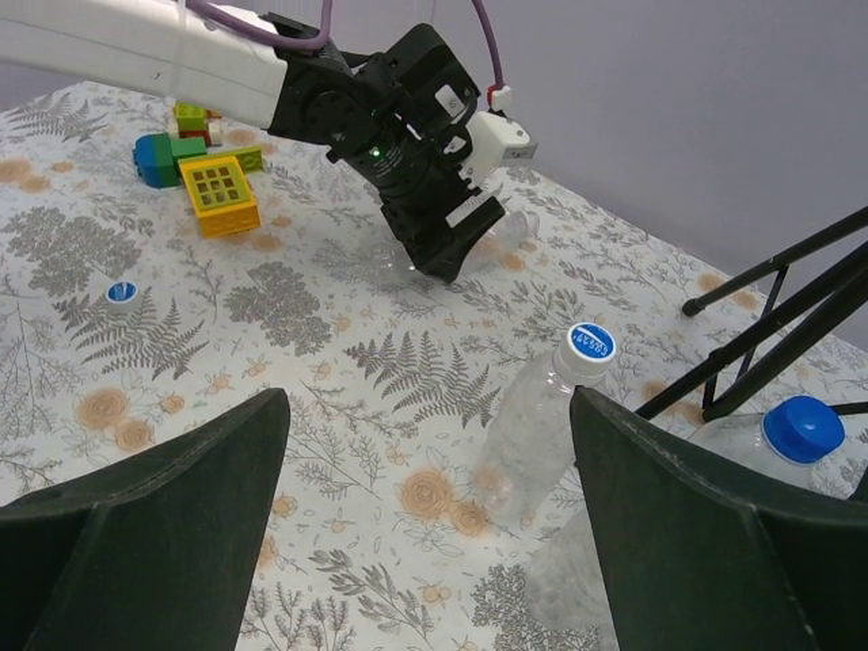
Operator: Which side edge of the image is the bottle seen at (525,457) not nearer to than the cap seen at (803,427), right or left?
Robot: Right
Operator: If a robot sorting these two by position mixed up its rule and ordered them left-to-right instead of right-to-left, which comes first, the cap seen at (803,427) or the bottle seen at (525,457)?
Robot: The bottle
